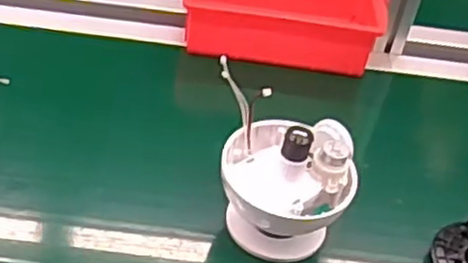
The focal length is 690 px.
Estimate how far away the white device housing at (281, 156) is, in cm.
62.4
